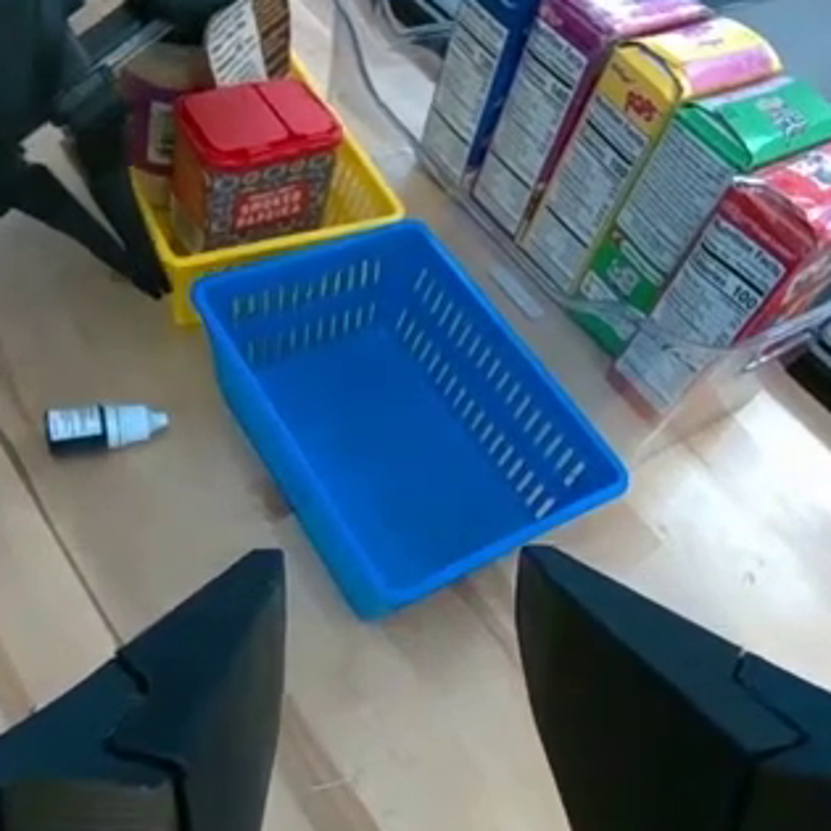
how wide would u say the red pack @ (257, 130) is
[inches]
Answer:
2.8 inches
